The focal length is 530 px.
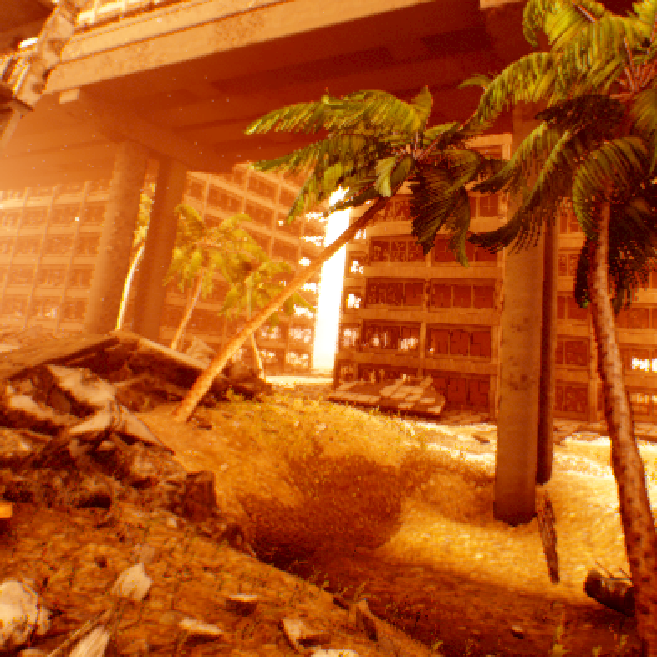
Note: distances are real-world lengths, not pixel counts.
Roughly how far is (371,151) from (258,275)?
750 inches

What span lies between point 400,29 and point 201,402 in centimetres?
1540

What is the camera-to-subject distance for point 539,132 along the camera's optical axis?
36.9ft

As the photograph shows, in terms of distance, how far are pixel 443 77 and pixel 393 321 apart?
17.9 m

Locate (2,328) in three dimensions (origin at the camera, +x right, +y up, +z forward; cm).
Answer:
(-2337, 46, 4347)

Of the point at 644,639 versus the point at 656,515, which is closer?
the point at 644,639

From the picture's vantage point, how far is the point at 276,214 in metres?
60.3

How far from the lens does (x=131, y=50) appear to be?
87.2 feet

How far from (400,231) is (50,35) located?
2485 cm

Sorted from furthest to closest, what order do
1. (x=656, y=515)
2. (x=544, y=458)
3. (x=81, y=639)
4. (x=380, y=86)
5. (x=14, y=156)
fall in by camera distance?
(x=14, y=156), (x=380, y=86), (x=544, y=458), (x=656, y=515), (x=81, y=639)

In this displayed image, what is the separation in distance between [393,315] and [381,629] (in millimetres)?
30095

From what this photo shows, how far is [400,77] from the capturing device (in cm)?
2300

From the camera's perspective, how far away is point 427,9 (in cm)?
1781

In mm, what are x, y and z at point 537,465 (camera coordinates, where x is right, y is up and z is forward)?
(8076, -5173, 20514)

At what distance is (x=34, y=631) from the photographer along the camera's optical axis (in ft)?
16.9

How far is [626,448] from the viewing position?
23.9ft

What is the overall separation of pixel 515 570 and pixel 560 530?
3.82m

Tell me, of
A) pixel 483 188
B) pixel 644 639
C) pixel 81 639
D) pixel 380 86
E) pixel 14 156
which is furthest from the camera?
pixel 14 156

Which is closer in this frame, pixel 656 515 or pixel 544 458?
pixel 656 515

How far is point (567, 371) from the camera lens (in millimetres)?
34473

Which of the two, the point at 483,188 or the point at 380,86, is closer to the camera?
the point at 483,188

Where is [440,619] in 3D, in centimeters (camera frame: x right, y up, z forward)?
(217, -532, 1067)

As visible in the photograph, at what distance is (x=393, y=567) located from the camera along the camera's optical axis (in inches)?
553
